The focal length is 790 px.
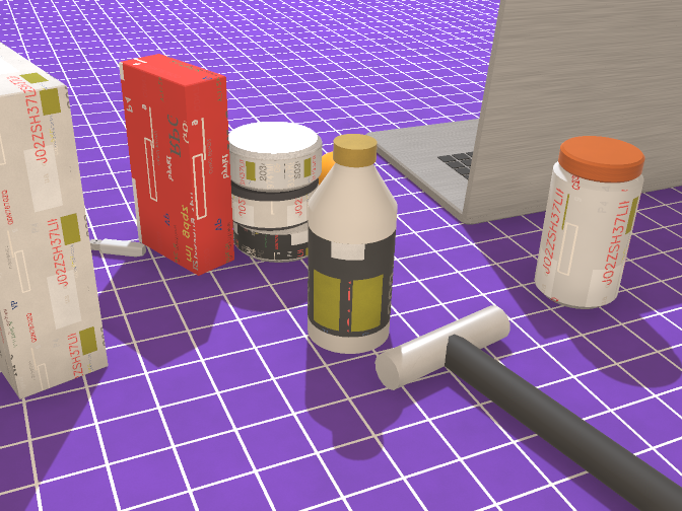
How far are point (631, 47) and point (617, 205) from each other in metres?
0.216

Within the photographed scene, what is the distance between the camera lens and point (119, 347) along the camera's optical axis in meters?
0.591

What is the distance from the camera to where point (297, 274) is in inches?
27.16

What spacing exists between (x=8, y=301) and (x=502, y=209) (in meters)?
0.472

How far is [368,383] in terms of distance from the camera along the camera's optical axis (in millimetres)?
560

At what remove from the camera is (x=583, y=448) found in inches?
18.82

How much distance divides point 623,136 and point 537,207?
11.3 cm

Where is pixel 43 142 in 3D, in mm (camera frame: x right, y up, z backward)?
(-177, 67, -475)

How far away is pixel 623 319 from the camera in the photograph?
2.097 ft

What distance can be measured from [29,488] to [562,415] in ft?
1.066

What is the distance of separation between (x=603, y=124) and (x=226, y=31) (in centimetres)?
84.3

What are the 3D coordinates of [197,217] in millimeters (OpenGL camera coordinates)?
(-118, 31, -657)

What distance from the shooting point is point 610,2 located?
695mm

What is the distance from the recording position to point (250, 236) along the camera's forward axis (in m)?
0.698

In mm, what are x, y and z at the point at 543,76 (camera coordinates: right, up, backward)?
(183, 162, -712)

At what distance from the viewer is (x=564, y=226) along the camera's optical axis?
0.621 metres

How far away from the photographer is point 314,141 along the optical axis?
679 mm

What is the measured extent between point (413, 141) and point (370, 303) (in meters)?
0.414
